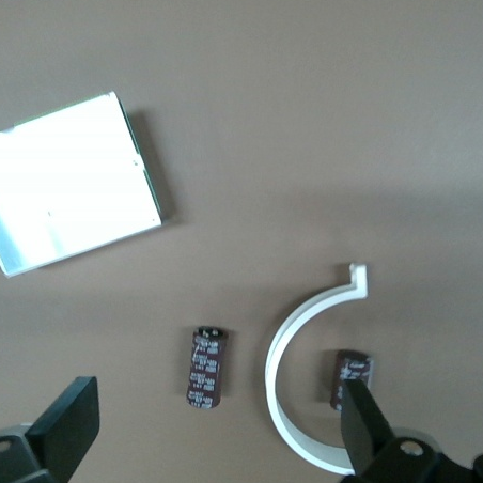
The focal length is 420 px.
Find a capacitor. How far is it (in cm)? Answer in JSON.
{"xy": [206, 365], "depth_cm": 33.7}
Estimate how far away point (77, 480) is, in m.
0.382
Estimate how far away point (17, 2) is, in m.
0.324
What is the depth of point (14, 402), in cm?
37.2
